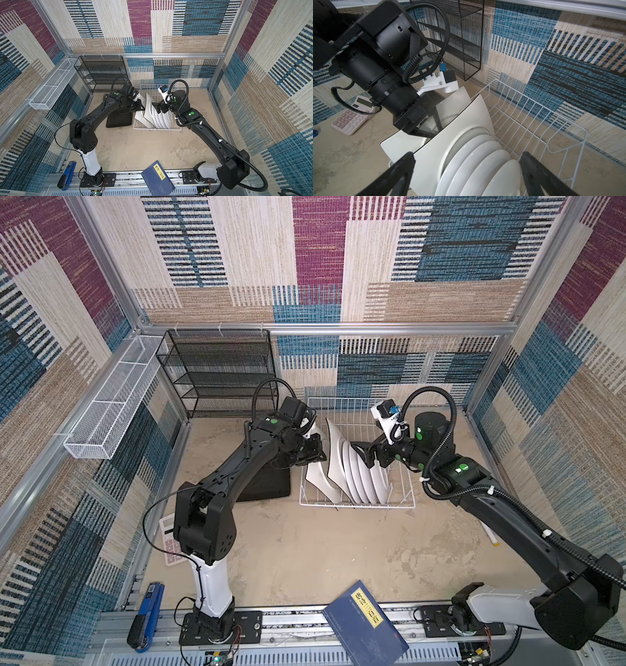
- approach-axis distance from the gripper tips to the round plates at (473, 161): 76 millimeters
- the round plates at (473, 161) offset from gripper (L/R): Right 14 millimeters
